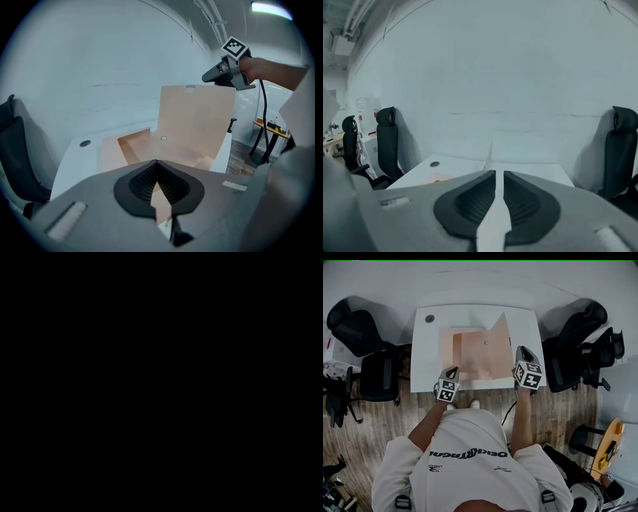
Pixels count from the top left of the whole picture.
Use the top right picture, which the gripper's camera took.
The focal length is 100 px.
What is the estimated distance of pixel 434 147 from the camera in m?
0.759

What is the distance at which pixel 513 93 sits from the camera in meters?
0.493

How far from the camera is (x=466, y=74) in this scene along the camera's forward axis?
0.553 meters

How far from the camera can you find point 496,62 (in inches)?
19.03

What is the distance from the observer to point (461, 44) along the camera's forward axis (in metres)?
0.517

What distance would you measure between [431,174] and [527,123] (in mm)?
569

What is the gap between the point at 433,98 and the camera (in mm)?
661

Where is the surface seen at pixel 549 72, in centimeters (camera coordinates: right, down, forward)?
(36.5, -29.5, 40.2)

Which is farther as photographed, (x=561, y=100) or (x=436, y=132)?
(x=436, y=132)

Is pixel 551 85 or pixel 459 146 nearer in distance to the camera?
pixel 551 85

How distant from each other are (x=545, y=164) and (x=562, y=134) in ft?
0.710

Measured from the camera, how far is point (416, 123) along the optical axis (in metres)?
0.771

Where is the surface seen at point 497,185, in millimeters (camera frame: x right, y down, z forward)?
(74, 293, 432)

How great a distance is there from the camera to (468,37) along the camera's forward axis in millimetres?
494

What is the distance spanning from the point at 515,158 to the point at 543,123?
0.920 feet

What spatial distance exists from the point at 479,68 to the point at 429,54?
0.432 metres
